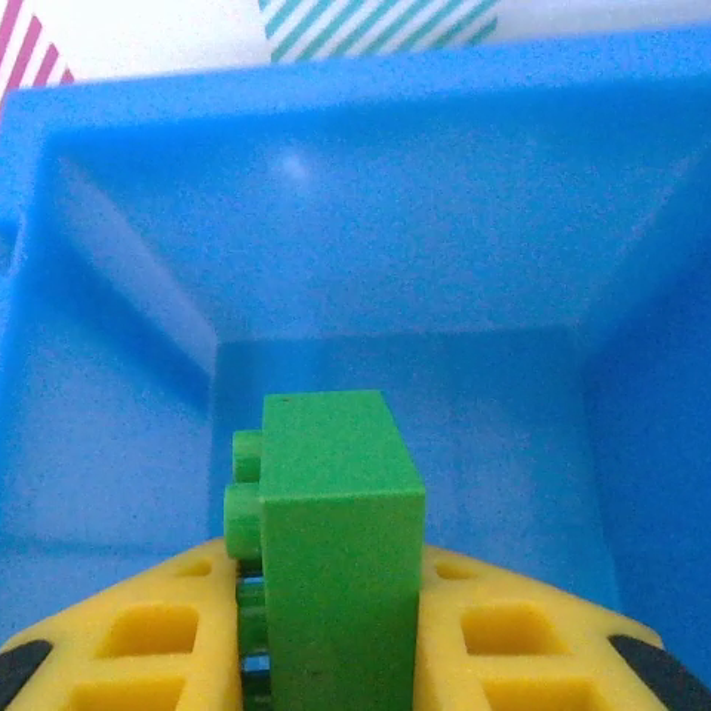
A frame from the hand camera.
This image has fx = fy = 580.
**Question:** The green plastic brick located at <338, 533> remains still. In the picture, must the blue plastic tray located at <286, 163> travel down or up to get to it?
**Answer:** down

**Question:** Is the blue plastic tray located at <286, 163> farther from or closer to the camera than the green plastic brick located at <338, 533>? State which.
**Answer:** farther

